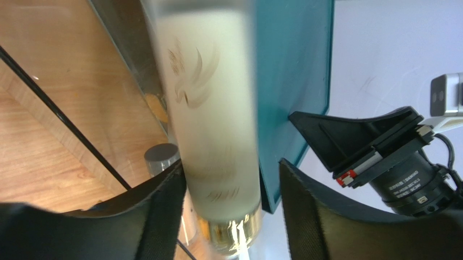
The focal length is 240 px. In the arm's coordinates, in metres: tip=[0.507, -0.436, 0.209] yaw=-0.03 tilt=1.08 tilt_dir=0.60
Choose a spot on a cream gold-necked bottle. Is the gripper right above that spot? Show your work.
Cream gold-necked bottle: pixel (212, 108)
Going straight down, the gripper lands at: (87, 117)
Error right in the picture ≈ -0.029 m, after correcting for the viewing angle (in raw pixels, the point is right of the landing spot)
Error up in the picture ≈ 0.041 m
Picture right, in the arm's axes = (cos(yaw), sin(yaw)) = (cos(-0.03), sin(-0.03)) = (1.000, -0.030)
Picture up, in the arm's axes = (-sin(yaw), cos(yaw)) = (0.030, 1.000)
Move = error right × picture right + error up × picture up = -0.029 × (1.000, -0.030) + 0.041 × (0.030, 1.000) = (-0.028, 0.042) m
New position = tip + move = (0.507, -0.436) + (-0.028, 0.042) = (0.479, -0.394) m
Distance to move = √((-0.028)² + 0.042²) = 0.050 m
Lined up (within 0.02 m)? 0.050 ≥ 0.02, so no
